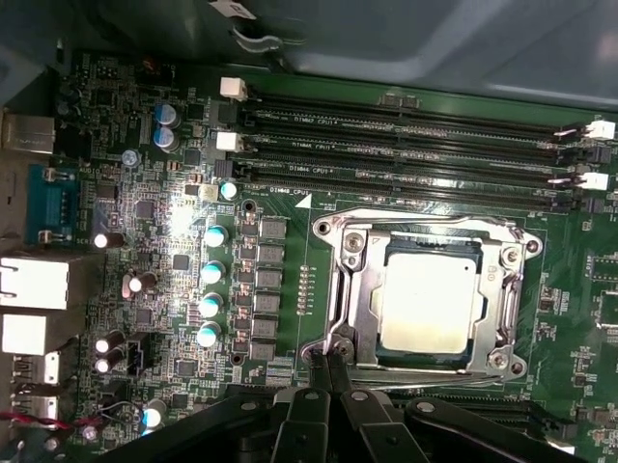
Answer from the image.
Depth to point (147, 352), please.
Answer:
16.1 cm
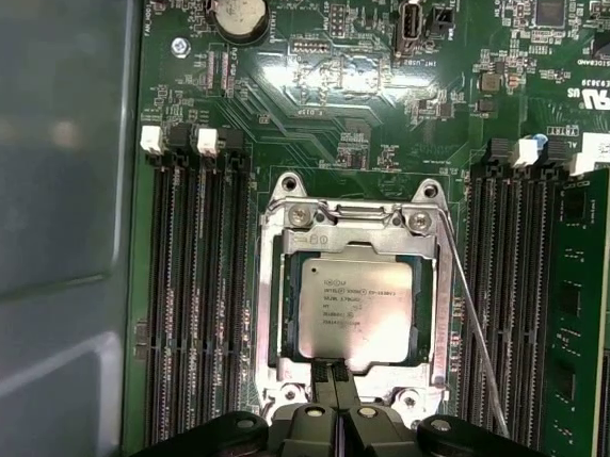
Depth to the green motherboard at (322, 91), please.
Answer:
17.1 cm
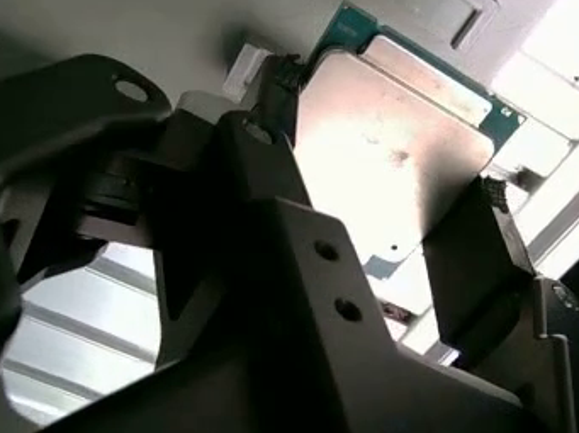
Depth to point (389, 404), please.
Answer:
7.1 cm
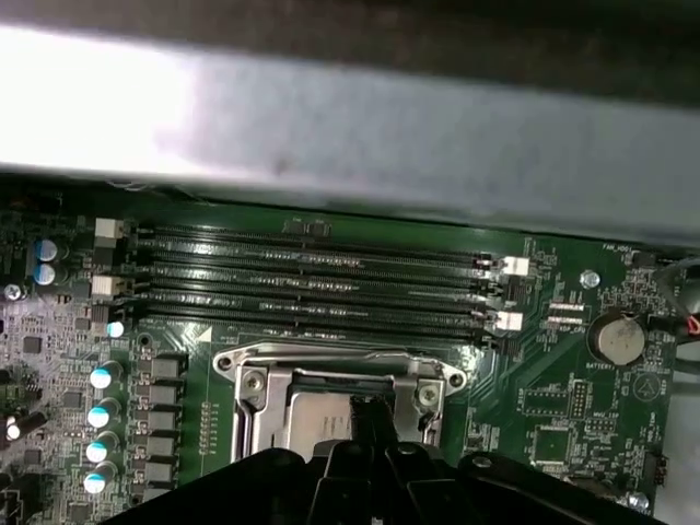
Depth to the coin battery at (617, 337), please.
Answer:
17.8 cm
